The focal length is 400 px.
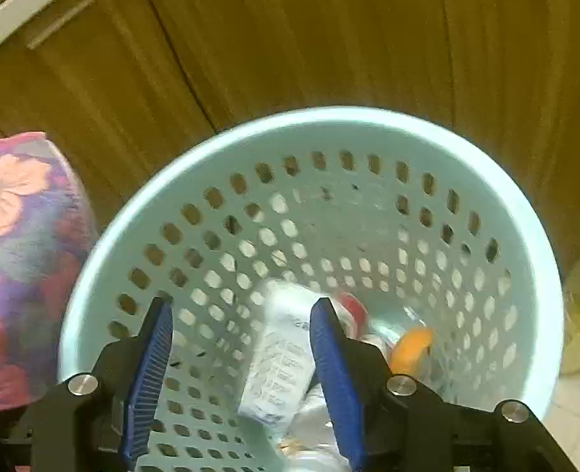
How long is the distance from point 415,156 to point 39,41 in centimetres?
62.7

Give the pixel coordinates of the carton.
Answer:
(277, 363)

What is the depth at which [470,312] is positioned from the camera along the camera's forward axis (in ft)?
0.809

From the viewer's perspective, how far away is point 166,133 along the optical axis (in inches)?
31.18

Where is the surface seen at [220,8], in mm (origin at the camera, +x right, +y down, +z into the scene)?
(-124, -439, 662)

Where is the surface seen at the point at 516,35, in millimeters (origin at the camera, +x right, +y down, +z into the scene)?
(287, -236, 380)

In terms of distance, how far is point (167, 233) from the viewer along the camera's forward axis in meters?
0.276

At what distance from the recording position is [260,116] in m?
0.924

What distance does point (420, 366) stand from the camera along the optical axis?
0.312 meters

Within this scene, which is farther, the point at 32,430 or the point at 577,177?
the point at 577,177

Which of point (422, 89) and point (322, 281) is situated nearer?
point (322, 281)

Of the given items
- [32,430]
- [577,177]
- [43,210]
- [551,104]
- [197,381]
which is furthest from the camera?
[577,177]

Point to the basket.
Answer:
(527,286)

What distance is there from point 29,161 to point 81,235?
86mm

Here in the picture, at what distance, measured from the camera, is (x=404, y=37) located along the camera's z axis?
0.496 metres

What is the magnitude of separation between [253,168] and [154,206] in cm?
7.6

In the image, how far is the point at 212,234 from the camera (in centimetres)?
30.4

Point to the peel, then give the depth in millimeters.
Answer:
(411, 344), 311 millimeters

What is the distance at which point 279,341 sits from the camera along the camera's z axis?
1.061 feet

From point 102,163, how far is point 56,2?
33.1cm
